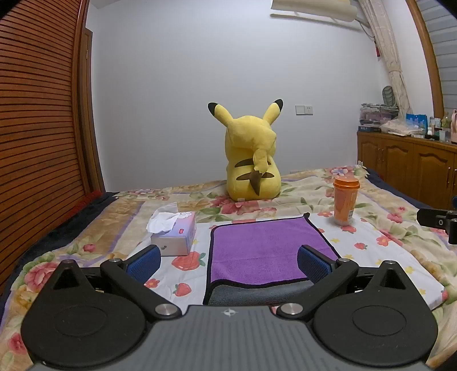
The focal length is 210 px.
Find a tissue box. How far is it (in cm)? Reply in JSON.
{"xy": [176, 241], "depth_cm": 48.8}
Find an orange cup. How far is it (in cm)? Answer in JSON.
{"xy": [346, 187], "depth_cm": 52.7}
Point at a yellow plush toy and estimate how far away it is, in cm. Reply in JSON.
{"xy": [253, 173], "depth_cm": 82.4}
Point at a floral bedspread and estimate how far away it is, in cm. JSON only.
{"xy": [116, 231], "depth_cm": 64.6}
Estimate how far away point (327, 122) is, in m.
1.792
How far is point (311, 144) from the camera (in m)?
1.863
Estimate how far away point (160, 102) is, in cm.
167.3
